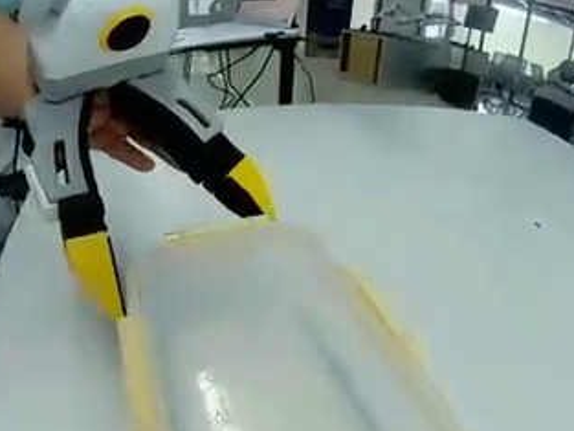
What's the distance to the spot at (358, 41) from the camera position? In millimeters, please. 4649 millimeters
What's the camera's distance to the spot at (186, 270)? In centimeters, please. 19.4 centimeters
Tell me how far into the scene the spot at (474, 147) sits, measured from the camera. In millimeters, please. 606 millimeters
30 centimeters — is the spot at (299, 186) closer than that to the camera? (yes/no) No
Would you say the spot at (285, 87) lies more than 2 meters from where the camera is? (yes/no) No
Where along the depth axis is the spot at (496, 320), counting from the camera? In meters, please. 0.255 meters
